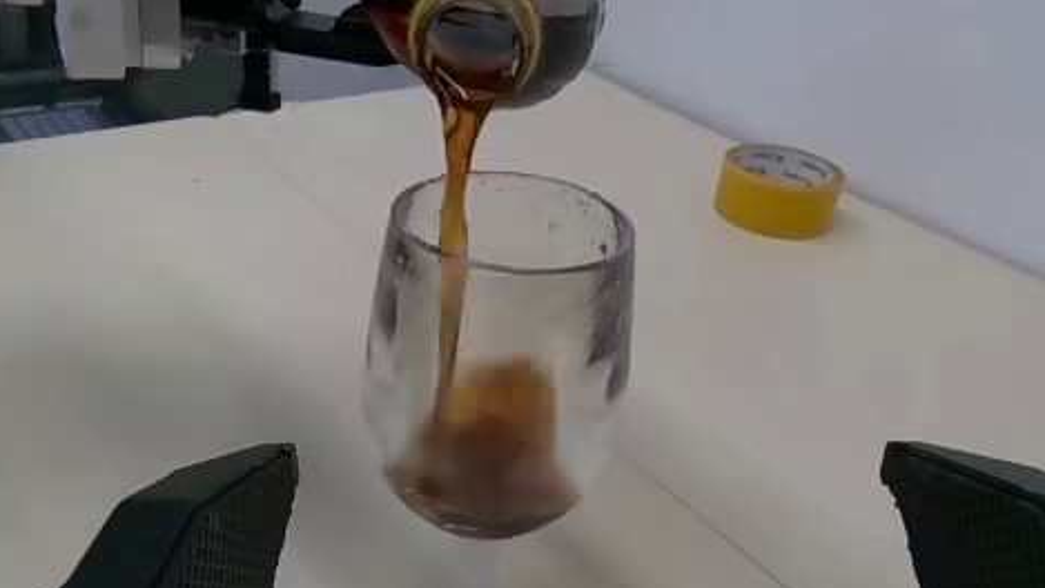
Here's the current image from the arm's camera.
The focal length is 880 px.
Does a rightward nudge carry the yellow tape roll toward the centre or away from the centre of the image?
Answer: away from the centre
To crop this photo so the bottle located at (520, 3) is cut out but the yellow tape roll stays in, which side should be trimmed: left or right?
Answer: left
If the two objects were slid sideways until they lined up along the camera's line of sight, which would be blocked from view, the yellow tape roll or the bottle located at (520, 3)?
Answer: the yellow tape roll
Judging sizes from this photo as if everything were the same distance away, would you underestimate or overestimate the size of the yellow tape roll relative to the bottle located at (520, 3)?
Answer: underestimate
